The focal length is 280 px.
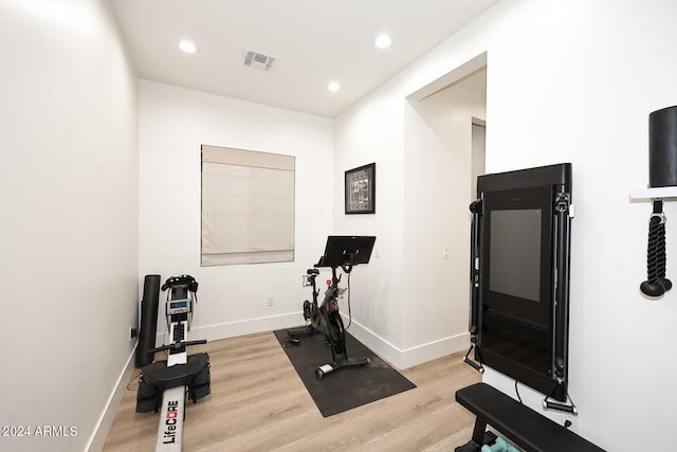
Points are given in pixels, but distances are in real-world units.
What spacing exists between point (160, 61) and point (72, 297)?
2.43 metres

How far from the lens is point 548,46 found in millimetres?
1676

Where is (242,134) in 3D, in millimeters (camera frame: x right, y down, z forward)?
(-1248, -1186, 3666)

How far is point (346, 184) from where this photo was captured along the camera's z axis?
387cm

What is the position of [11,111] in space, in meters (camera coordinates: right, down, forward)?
(-1.16, -0.41, 1.00)

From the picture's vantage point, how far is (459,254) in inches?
127

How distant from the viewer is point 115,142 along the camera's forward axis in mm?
2193

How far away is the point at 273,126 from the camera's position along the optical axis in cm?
385

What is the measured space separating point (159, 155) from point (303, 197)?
5.92 feet

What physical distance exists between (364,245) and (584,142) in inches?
71.8

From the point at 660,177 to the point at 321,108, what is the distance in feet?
11.4

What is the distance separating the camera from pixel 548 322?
1.57 meters

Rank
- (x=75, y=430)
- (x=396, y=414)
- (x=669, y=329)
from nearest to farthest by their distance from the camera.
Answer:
(x=669, y=329) < (x=75, y=430) < (x=396, y=414)

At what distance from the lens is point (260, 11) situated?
208 centimetres

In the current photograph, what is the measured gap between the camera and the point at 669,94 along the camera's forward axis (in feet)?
4.07

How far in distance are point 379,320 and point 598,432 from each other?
1.98 metres

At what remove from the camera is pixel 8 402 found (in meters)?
0.97

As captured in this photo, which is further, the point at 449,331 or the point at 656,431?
the point at 449,331

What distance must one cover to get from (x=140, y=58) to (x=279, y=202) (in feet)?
6.79

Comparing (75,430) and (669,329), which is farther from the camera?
(75,430)

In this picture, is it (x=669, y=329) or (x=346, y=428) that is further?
(x=346, y=428)

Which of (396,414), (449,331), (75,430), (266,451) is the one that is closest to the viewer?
(75,430)

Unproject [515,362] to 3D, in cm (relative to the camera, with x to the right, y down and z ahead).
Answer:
(111, 85, 175)
